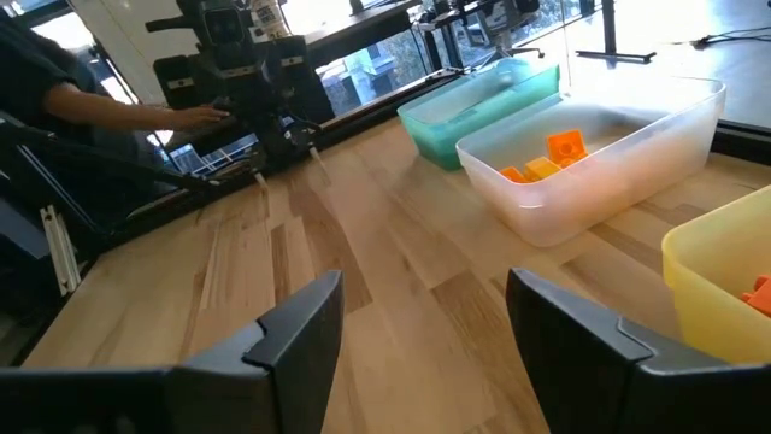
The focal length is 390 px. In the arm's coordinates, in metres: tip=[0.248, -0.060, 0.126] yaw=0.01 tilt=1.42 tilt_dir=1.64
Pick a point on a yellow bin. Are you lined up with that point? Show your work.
Yellow bin: at (718, 246)
Spot straight below the gripper: below the image
Gap right in the image ≈ 0.137 m
Gap up in the image ≈ 0.085 m
Image right, in the arm's axes = (cos(yaw), sin(yaw)) = (cos(0.01), sin(0.01)) = (1.000, 0.010)
Image up, in the arm's axes = (-sin(yaw), cos(yaw)) = (-0.010, 1.000)
Move = gap right · image right + gap up · image up = 0.137 · (1.000, 0.010) + 0.085 · (-0.010, 1.000) = (0.136, 0.086) m
Target = tip + move = (0.248, -0.060) + (0.136, 0.086) = (0.384, 0.026) m
Distance to move = √(0.136² + 0.086²) = 0.161 m
Lined up (within 0.02 m)? 0.161 ≥ 0.02, so no
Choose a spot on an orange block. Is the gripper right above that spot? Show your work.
Orange block: at (566, 144)
Spot straight below the gripper: below the image
Gap right in the image ≈ 0.130 m
Gap up in the image ≈ 0.280 m
Image right, in the arm's axes = (cos(yaw), sin(yaw)) = (cos(0.01), sin(0.01)) = (1.000, 0.010)
Image up, in the arm's axes = (-sin(yaw), cos(yaw)) = (-0.010, 1.000)
Move = gap right · image right + gap up · image up = 0.130 · (1.000, 0.010) + 0.280 · (-0.010, 1.000) = (0.127, 0.281) m
Target = tip + move = (0.248, -0.060) + (0.127, 0.281) = (0.375, 0.221) m
Distance to move = √(0.127² + 0.281²) = 0.308 m
Lined up (within 0.02 m)? 0.308 ≥ 0.02, so no
